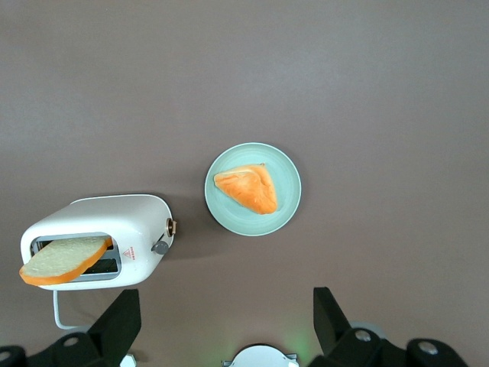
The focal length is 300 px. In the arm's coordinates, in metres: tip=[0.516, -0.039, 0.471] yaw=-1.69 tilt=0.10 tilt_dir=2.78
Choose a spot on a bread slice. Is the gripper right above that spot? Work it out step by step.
Bread slice: at (65, 259)
Going straight down, the gripper lands at: (249, 160)
Gap right in the image ≈ -0.284 m
Gap up in the image ≈ -0.122 m
Image right, in the arm's axes = (cos(yaw), sin(yaw)) = (cos(-1.69), sin(-1.69)) = (-0.119, -0.993)
Image up, in the arm's axes = (-sin(yaw), cos(yaw)) = (0.993, -0.119)
Move = gap right * image right + gap up * image up = -0.284 * (-0.119, -0.993) + (-0.122) * (0.993, -0.119) = (-0.087, 0.297) m
Target = tip + move = (0.516, -0.039) + (-0.087, 0.297) = (0.429, 0.258) m
Distance to move = sqrt((-0.087)^2 + 0.297^2) = 0.309 m
Lined up (within 0.02 m)? 0.309 >= 0.02, so no
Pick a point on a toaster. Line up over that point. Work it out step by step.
Toaster: at (138, 222)
Going straight down, the gripper lands at: (249, 160)
Gap right in the image ≈ -0.187 m
Gap up in the image ≈ -0.084 m
Image right, in the arm's axes = (cos(yaw), sin(yaw)) = (cos(-1.69), sin(-1.69)) = (-0.119, -0.993)
Image up, in the arm's axes = (-sin(yaw), cos(yaw)) = (0.993, -0.119)
Move = gap right * image right + gap up * image up = -0.187 * (-0.119, -0.993) + (-0.084) * (0.993, -0.119) = (-0.061, 0.196) m
Target = tip + move = (0.516, -0.039) + (-0.061, 0.196) = (0.455, 0.157) m
Distance to move = sqrt((-0.061)^2 + 0.196^2) = 0.205 m
Already lined up (within 0.02 m)? 0.205 >= 0.02, so no
